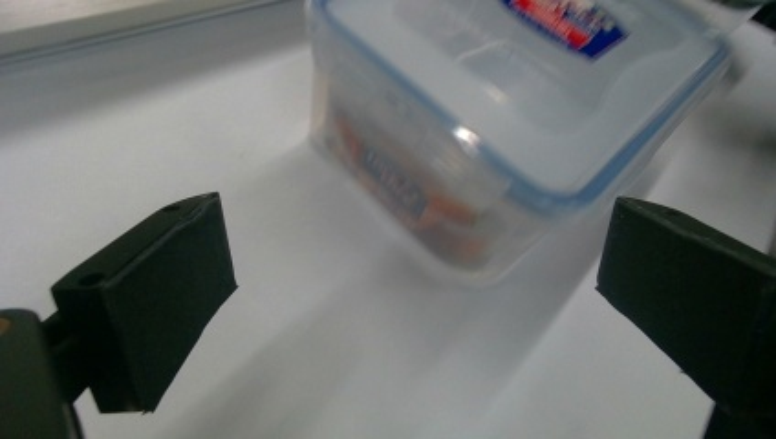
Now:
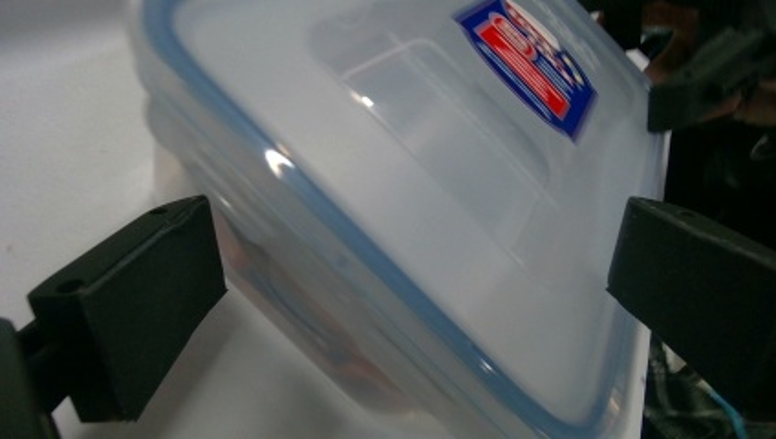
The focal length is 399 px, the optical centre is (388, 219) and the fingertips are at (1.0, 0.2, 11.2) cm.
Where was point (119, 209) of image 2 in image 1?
[291, 141]
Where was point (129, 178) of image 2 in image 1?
[296, 126]
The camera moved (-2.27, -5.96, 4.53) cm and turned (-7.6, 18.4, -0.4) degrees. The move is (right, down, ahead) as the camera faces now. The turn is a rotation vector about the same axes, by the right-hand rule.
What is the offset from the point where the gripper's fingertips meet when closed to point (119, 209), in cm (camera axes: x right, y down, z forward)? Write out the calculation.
In image 1: (291, 141)
Lens distortion: small
Without the rotation = (291, 141) rotated by (7.6, -18.4, 0.4) degrees = (131, 66)
Shift in y = 66 - 209 = -143 px
Pixels from centre = 66 - 219 = -153 px
Depth = (focal length * move down - pixels from centre * move ahead) / shift = (399 * (-5.96) - (-153) * 4.53) / (-143) = (-2378.04 - (-693.09)) / (-143) = -1684.95 / (-143) = 11.8 cm
Right of the camera = (x - centre x) * depth / focal length = (119 - 388) * 11.8 / 399 = -8.0 cm
Down from the camera = (y - centre y) * depth / focal length = (209 - 219) * 11.8 / 399 = -0.3 cm
Offset = (right, down, depth) - fingertips = (-8.0, -0.3, 11.8) - (1.0, 0.2, 11.2) = (-9.0, -0.5, 0.6) cm
Would closing now pinch that exact spot? no
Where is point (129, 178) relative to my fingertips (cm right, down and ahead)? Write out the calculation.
In image 1: (296, 126)
Lens distortion: small
Without the rotation = (296, 126) rotated by (7.6, -18.4, 0.4) degrees = (137, 48)
Shift in y = 48 - 178 = -130 px
Pixels from centre = 48 - 219 = -171 px
Depth = (focal length * move down - pixels from centre * move ahead) / shift = (399 * (-5.96) - (-171) * 4.53) / (-130) = (-2378.04 - (-774.63)) / (-130) = -1603.41 / (-130) = 12.3 cm
Right of the camera = (x - centre x) * depth / focal length = (129 - 388) * 12.3 / 399 = -8.0 cm
Down from the camera = (y - centre y) * depth / focal length = (178 - 219) * 12.3 / 399 = -1.3 cm
Offset = (right, down, depth) - fingertips = (-8.0, -1.3, 12.3) - (1.0, 0.2, 11.2) = (-9.0, -1.5, 1.1) cm
Would closing now pinch that exact spot? no
